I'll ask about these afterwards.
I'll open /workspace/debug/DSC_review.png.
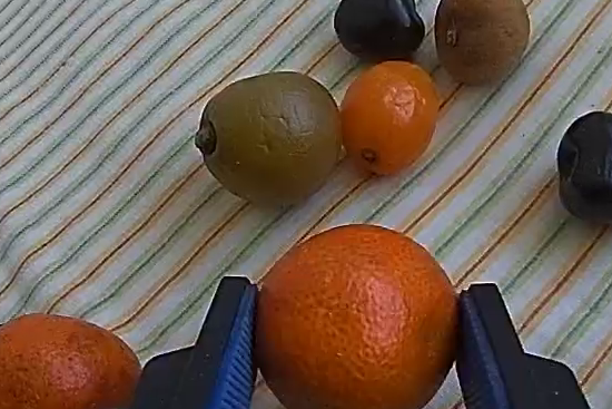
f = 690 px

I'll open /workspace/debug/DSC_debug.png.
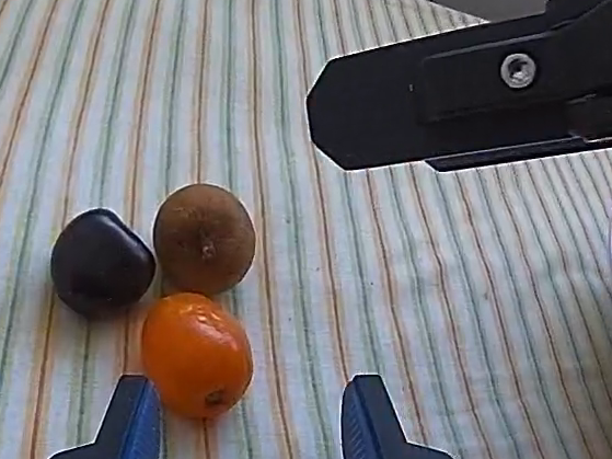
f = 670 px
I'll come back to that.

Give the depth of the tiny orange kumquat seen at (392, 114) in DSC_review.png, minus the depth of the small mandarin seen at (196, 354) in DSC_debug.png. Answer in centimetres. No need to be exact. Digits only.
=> 3
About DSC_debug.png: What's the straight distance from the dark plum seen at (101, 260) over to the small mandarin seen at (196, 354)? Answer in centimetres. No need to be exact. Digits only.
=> 3
